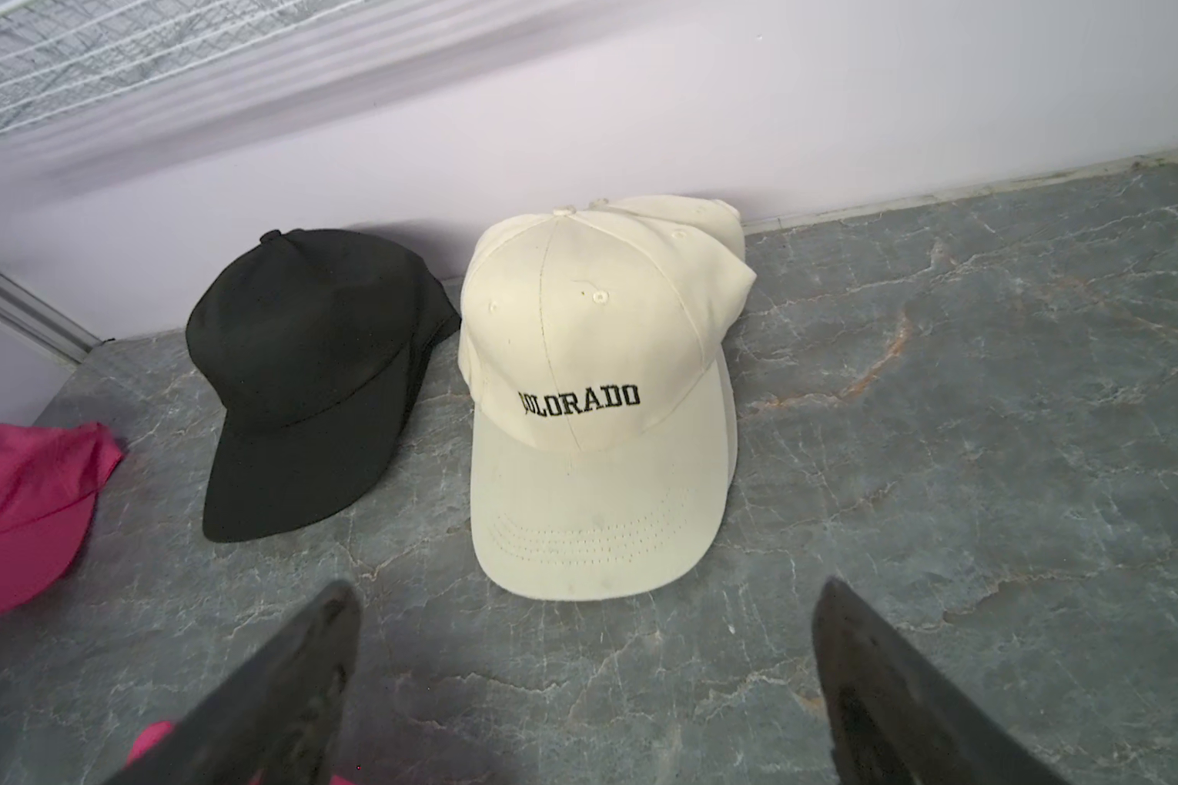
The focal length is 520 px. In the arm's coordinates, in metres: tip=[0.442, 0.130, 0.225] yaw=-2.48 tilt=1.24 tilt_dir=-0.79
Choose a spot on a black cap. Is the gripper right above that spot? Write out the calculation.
Black cap: at (317, 325)
Going straight down, the gripper lands at: (722, 754)
Offset right in the picture: about -0.235 m
Offset up in the picture: about 0.221 m
Picture right, in the arm's axes = (cos(yaw), sin(yaw)) = (cos(-2.48), sin(-2.48)) = (-0.789, -0.614)
Picture up, in the arm's axes = (-sin(yaw), cos(yaw)) = (0.614, -0.789)
Move = offset right * picture right + offset up * picture up = -0.235 * (-0.789, -0.614) + 0.221 * (0.614, -0.789) = (0.321, -0.030) m
Goal = tip + move = (0.442, 0.130) + (0.321, -0.030) = (0.763, 0.100) m
Distance to move = sqrt(0.321^2 + (-0.030)^2) = 0.322 m
Lined up (within 0.02 m)? 0.322 >= 0.02, so no
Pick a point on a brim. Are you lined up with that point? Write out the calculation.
Brim: at (594, 523)
Going straight down, the gripper lands at: (722, 754)
Offset right in the picture: about -0.053 m
Offset up in the picture: about 0.098 m
Picture right, in the arm's axes = (cos(yaw), sin(yaw)) = (cos(-2.48), sin(-2.48)) = (-0.789, -0.614)
Picture up, in the arm's axes = (-sin(yaw), cos(yaw)) = (0.614, -0.789)
Move = offset right * picture right + offset up * picture up = -0.053 * (-0.789, -0.614) + 0.098 * (0.614, -0.789) = (0.102, -0.045) m
Goal = tip + move = (0.442, 0.130) + (0.102, -0.045) = (0.544, 0.085) m
Distance to move = sqrt(0.102^2 + (-0.045)^2) = 0.111 m
Lined up (within 0.02 m)? 0.111 >= 0.02, so no
